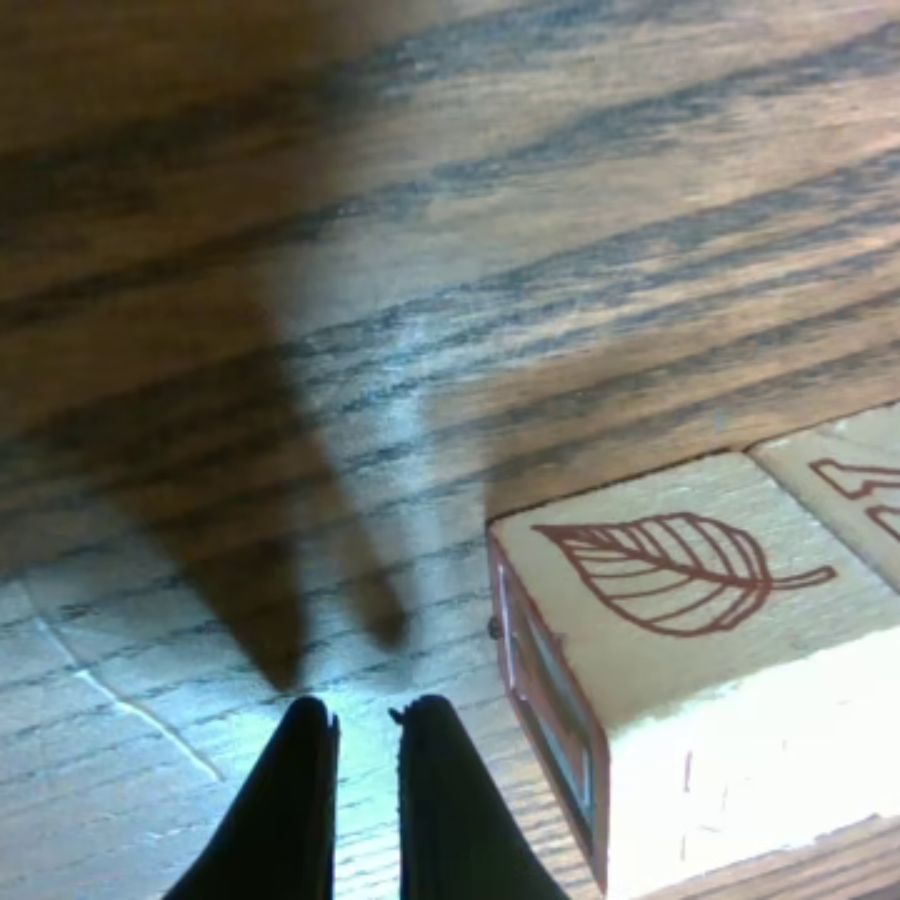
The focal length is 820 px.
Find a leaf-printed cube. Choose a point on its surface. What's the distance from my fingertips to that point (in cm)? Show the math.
Where the fingertips would meet: at (351, 740), depth ≈ 9.5 cm
Leaf-printed cube: at (713, 651), depth ≈ 7.2 cm
Ahead = object depth − fingertip depth = 7.2 − 9.5 = -2.3 cm
Right of the fingertips ≈ 3.2 cm
Down from the fingertips ≈ -1.6 cm
Distance = √(ahead² + right² + down²) = √((-2.3)² + 3.2² + (-1.6)²) = 4.3 cm
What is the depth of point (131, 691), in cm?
9.2
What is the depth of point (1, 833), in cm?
10.1
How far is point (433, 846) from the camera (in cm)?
6.3
